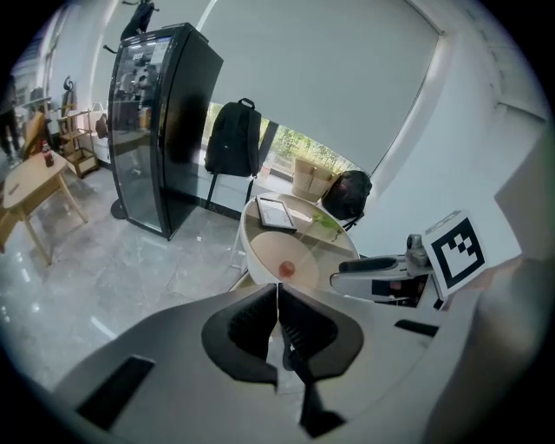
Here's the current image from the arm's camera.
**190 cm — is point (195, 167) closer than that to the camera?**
yes

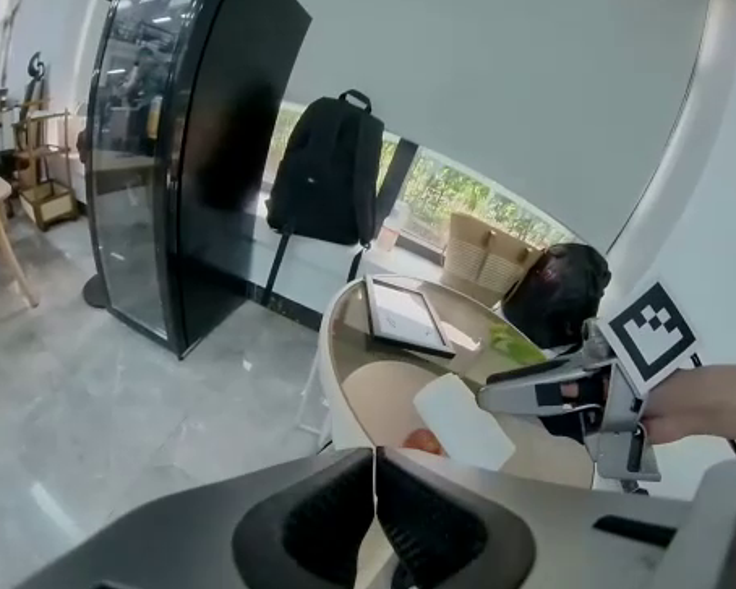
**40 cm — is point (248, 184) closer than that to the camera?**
no

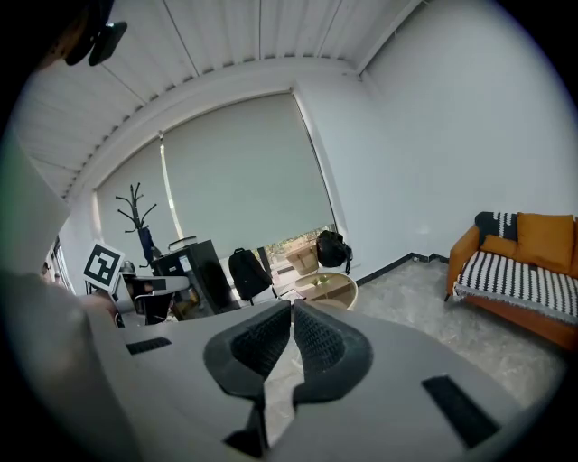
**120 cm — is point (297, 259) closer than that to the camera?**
no

